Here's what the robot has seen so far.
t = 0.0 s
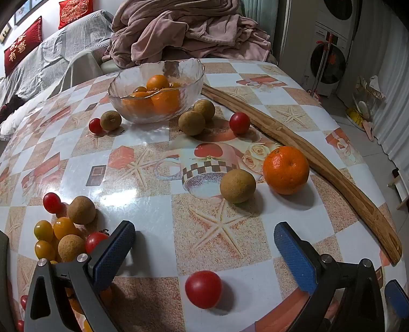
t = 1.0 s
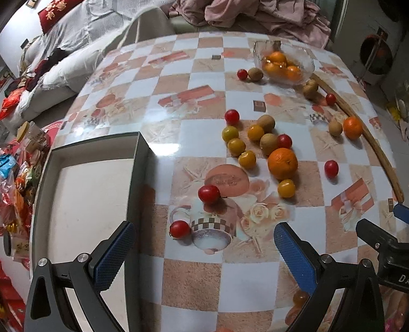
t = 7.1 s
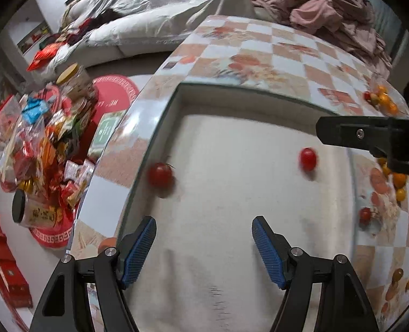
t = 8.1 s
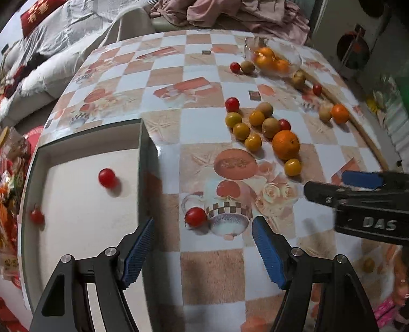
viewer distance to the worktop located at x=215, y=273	0.14 metres
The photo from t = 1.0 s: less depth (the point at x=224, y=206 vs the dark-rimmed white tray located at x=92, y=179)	the point at x=224, y=206
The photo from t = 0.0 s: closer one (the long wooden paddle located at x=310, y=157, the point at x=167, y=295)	the point at x=167, y=295
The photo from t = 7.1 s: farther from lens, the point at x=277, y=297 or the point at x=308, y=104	the point at x=308, y=104
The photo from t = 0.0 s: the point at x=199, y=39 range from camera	0.60 metres
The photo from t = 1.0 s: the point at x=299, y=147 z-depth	0.21 metres
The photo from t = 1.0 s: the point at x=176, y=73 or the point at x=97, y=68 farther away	the point at x=97, y=68
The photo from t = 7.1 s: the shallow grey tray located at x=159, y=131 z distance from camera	0.16 metres
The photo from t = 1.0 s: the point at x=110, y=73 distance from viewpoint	0.35 metres
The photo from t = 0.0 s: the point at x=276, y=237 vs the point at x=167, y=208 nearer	the point at x=276, y=237
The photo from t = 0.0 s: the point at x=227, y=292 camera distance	0.08 metres
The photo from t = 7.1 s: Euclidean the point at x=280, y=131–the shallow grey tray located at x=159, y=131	0.14 metres
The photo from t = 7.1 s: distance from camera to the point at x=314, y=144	0.17 metres
